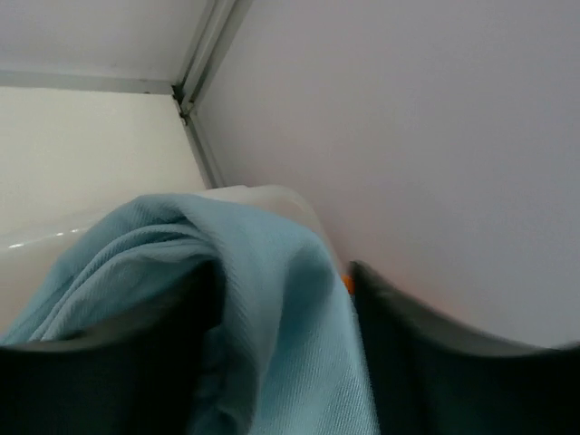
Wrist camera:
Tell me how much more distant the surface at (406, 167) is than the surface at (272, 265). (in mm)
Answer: 144 millimeters
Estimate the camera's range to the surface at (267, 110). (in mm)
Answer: 386 millimeters
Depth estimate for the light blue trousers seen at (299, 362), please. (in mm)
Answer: 141 millimeters
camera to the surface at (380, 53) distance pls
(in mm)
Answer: 274 millimeters
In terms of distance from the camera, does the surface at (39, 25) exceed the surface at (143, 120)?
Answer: nope
